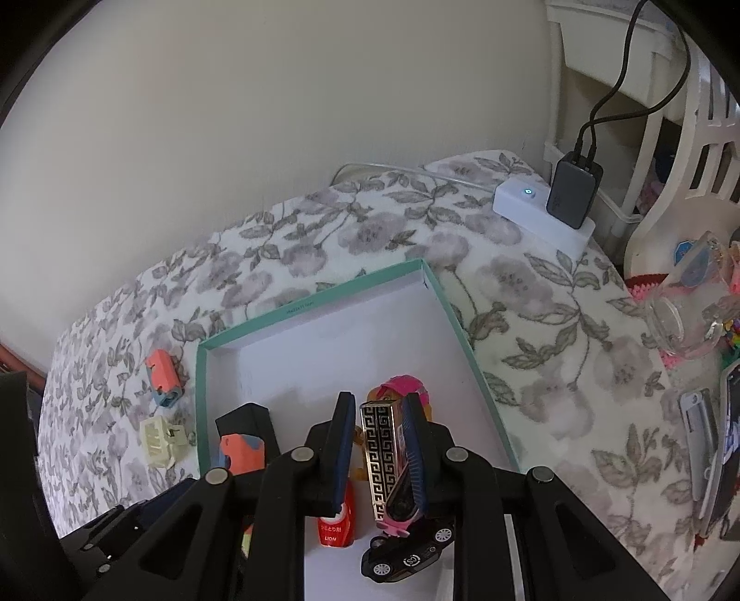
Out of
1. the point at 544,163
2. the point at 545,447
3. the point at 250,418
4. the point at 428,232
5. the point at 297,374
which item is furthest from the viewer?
the point at 544,163

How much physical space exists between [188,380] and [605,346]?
0.415m

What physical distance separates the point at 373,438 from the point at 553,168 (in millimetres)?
505

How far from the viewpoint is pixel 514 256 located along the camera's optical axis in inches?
9.91

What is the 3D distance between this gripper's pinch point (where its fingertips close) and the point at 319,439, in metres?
0.042

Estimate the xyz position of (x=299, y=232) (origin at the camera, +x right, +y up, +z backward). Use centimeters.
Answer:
(-9.3, 11.5, -32.9)

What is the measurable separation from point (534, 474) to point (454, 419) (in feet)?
0.430

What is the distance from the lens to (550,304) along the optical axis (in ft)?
0.721

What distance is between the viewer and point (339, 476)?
0.074 metres

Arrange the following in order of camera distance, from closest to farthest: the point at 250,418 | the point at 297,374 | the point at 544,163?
1. the point at 250,418
2. the point at 297,374
3. the point at 544,163

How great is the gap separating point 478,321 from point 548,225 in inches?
5.30

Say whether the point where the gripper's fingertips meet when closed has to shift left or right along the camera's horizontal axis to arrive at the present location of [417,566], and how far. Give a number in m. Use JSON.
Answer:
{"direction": "right", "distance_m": 0.024}

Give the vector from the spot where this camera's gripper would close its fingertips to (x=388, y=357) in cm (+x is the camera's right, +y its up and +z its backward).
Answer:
(1.0, 1.1, -9.6)

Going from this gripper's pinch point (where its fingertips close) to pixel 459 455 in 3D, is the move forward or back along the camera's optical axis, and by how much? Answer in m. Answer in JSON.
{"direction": "back", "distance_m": 0.053}

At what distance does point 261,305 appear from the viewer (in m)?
0.276

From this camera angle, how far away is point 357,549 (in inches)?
6.18

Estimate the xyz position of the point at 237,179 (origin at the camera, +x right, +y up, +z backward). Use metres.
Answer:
(-0.209, 0.222, -0.354)

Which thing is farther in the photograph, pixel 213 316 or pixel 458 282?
pixel 213 316

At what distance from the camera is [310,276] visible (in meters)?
0.290

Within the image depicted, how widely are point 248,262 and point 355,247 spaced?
5.55 inches

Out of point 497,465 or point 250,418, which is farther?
point 250,418

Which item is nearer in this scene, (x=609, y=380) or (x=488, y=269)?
(x=609, y=380)

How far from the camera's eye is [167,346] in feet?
0.955

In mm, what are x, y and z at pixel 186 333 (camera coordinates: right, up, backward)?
(-227, -9, -290)

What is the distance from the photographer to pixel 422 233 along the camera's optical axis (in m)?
0.286

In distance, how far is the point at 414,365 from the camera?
0.716ft

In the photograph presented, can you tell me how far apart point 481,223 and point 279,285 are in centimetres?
22.9
